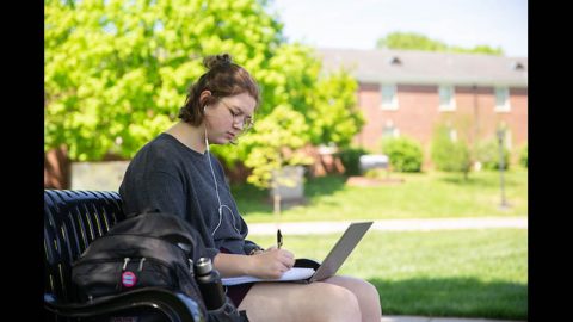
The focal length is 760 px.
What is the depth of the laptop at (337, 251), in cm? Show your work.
Opposite edges: (363, 221), (318, 281)
Physical size ≈ 24.9 cm
Size in the image = sqrt((363 - 318)^2 + (281 - 221)^2) = 75 px
Distance = focal length * physical size / size in the image = 760 * 24.9 / 75 = 252.3 cm
